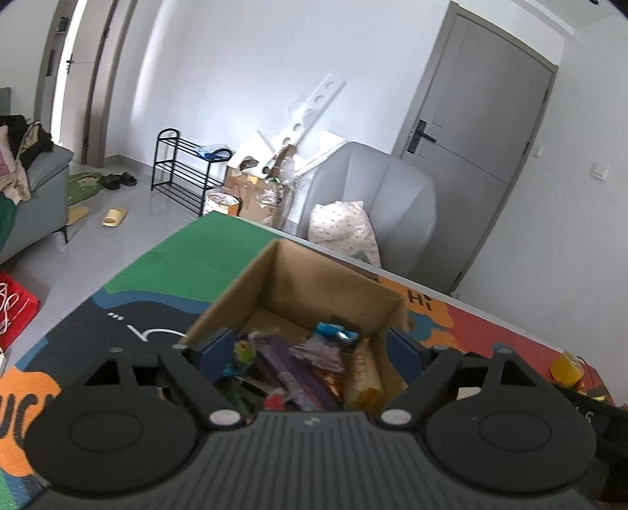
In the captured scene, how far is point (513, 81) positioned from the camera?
1.32m

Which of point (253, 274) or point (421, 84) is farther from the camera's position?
point (421, 84)

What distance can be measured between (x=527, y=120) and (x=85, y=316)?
2317mm

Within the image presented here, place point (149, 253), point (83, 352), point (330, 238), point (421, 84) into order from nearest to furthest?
point (83, 352)
point (149, 253)
point (330, 238)
point (421, 84)

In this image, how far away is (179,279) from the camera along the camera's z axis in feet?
1.20

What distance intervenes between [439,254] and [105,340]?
210.8 centimetres

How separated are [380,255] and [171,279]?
0.86 metres

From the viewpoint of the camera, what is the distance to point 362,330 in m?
0.34

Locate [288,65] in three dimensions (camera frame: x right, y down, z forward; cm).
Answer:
(-15.3, -133.1, 164.3)

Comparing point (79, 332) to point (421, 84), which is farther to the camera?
point (421, 84)

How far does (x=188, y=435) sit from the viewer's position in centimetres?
5.0

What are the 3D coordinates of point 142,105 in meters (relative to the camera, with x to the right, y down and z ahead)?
(-1.490, -1.386, 1.990)

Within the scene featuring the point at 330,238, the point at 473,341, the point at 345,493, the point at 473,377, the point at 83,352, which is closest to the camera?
the point at 345,493

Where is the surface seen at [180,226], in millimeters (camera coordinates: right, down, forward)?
(-873, -238, 1808)

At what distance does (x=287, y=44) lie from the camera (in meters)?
1.58

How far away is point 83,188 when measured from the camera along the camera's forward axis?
1733mm

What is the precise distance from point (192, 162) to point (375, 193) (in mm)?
1670

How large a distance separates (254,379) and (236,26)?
2306mm

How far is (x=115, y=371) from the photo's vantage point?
7.7cm

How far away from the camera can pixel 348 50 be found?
152.5cm

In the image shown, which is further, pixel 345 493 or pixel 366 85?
pixel 366 85

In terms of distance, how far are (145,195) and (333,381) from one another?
229.6cm

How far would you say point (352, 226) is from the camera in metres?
1.00
